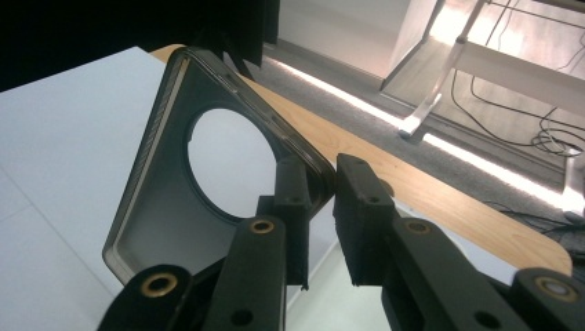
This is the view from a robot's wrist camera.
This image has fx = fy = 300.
Ranking pixel (115, 155) and pixel (144, 177) by depth, the farther comes out as pixel (115, 155).
A straight line from pixel (138, 76) to pixel (115, 155) would be 19.7 cm long.
From the lens, pixel (196, 254) is about 16.3 cm away.
From pixel (345, 39) to pixel (438, 51) it is 93.2 cm.
Relative to the camera, pixel (138, 76) sits at a depth of 53.7 cm.
Of the two, pixel (345, 39) and pixel (438, 51), the one nearest the camera is pixel (345, 39).
From where the picture was taken, pixel (131, 130) is about 44.5 cm away.
